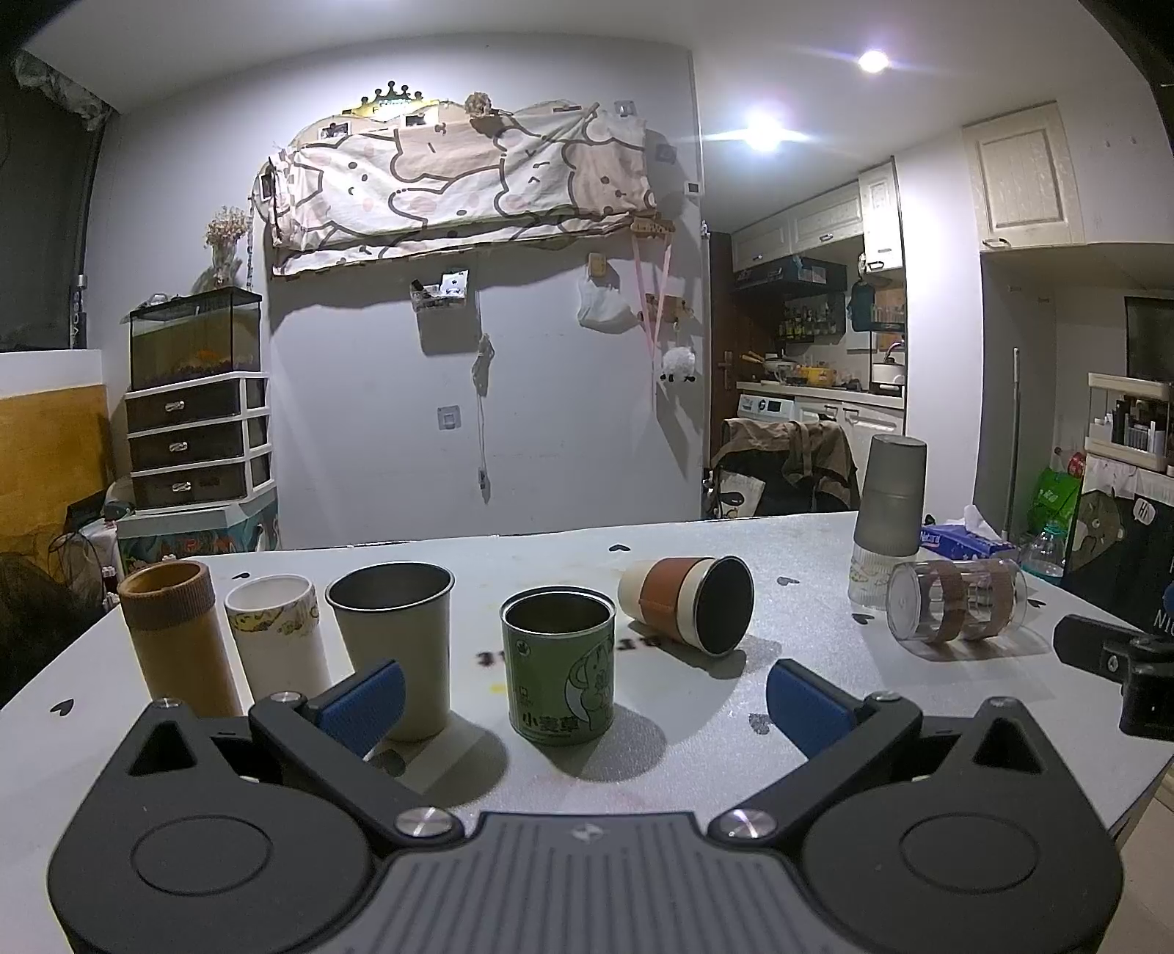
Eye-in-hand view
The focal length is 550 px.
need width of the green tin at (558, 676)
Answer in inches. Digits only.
2.6

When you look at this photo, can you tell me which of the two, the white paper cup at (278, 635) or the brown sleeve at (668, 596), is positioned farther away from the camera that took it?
brown sleeve

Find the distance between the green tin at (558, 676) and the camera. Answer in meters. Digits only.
0.317

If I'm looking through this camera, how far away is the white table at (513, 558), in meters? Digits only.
0.674

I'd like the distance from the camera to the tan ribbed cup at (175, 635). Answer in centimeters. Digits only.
27.2

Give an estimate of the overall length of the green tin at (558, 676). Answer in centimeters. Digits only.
10.8

